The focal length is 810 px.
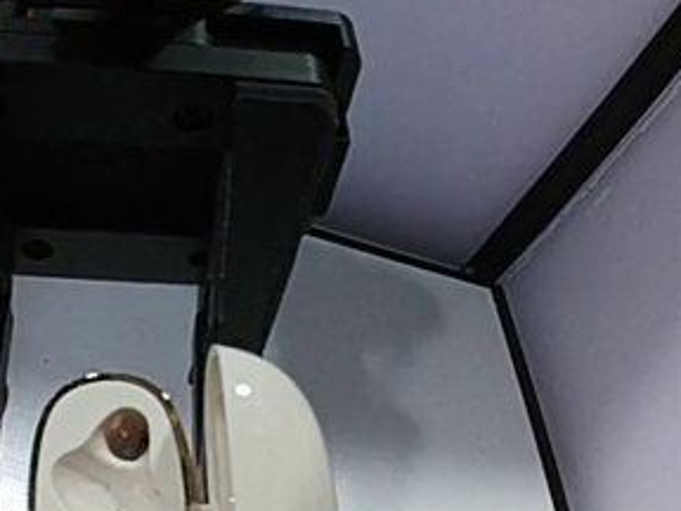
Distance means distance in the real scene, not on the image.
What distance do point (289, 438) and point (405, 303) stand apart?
692mm

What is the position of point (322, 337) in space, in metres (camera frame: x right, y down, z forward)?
(-0.015, 0.071, 0.700)

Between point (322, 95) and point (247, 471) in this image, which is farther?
point (322, 95)

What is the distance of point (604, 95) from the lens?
775 mm

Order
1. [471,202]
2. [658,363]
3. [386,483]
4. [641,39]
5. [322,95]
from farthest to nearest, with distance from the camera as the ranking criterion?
[471,202] > [641,39] > [658,363] > [386,483] > [322,95]

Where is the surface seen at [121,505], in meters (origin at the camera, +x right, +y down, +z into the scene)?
(-0.030, 0.035, 0.106)

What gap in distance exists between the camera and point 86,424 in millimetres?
111

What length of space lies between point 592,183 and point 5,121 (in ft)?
2.473

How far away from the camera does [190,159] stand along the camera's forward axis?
160mm

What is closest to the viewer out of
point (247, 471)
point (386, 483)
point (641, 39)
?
point (247, 471)

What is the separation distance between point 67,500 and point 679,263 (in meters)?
0.673

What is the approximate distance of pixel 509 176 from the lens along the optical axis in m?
0.839

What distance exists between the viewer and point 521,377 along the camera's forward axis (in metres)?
0.804

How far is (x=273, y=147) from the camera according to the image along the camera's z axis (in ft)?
0.478

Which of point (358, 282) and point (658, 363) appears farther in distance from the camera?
point (358, 282)

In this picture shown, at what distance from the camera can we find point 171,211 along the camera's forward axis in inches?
6.60

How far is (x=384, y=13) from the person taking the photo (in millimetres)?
680

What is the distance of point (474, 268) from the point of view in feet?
3.014

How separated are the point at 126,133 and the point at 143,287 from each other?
19.54 inches

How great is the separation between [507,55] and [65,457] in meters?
0.685

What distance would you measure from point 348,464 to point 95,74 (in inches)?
20.31

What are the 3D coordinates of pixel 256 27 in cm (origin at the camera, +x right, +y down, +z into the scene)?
(-1.7, -4.7, 16.2)

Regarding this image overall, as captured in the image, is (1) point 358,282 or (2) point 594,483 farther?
(1) point 358,282
